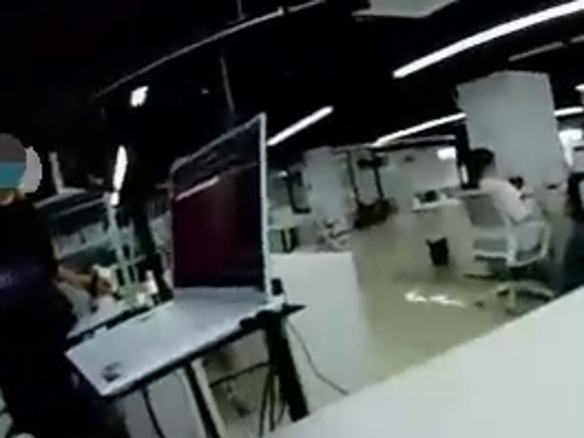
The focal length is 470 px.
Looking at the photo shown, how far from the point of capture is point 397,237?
17.529ft

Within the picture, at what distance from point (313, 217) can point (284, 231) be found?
15.65 inches

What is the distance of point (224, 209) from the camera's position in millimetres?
680

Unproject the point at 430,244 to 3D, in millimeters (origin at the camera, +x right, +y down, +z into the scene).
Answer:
(1505, 260, 4957)

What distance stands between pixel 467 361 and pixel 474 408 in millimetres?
145

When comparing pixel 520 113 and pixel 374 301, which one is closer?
pixel 374 301

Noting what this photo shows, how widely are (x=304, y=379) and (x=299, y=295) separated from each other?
1.237ft

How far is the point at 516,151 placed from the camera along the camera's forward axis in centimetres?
527.8

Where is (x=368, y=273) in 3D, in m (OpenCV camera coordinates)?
(0.853, 0.605, 5.137)

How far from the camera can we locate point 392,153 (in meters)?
5.713

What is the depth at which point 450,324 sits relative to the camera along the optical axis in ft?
10.365

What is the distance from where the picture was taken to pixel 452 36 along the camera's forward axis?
15.521ft

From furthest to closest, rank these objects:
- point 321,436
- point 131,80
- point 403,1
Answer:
point 403,1 > point 131,80 > point 321,436

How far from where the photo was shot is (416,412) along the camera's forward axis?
49.6cm

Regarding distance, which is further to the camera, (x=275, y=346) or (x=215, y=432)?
(x=215, y=432)

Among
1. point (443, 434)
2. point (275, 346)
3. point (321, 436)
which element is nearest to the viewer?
point (443, 434)

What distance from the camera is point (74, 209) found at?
4.719 metres

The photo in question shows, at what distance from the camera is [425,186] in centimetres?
558.2

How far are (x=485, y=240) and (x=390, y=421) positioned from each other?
9.531 ft

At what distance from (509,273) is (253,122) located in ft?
10.617

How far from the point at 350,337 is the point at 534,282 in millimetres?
1928

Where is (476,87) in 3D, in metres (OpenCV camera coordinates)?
(2.172, -1.757, 5.409)
